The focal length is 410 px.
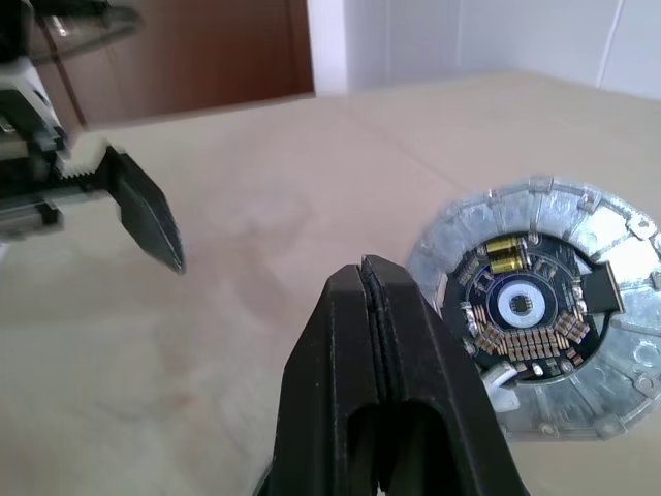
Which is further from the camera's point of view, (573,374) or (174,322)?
(174,322)

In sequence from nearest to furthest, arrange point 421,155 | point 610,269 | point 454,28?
point 610,269 → point 421,155 → point 454,28

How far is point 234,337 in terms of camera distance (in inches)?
9.41

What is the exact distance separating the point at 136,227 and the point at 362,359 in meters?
0.157

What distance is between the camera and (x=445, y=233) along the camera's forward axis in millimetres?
146

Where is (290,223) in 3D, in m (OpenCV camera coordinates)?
(-0.029, -0.020, 0.347)

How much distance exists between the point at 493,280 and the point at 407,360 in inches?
3.59

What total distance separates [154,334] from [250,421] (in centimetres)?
9.3

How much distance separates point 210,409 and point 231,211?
0.213m

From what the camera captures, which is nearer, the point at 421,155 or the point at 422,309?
the point at 422,309

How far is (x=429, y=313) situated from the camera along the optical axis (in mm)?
72

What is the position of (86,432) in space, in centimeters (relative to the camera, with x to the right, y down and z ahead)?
(-11.5, 8.9, 19.3)

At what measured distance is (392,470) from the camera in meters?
0.063

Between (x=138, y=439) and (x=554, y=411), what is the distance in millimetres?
174

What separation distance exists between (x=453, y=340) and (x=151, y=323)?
23.1 centimetres

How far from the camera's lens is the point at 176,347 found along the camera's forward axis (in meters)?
0.236

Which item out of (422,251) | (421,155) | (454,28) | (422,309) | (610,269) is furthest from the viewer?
(454,28)

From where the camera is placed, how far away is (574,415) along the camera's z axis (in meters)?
0.118

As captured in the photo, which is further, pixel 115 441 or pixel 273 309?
pixel 273 309

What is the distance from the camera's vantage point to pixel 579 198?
128 millimetres

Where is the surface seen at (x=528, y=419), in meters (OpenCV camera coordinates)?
(0.063, 0.053, 0.125)

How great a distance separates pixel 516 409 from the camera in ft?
0.418

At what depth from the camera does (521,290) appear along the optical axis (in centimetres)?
13.7
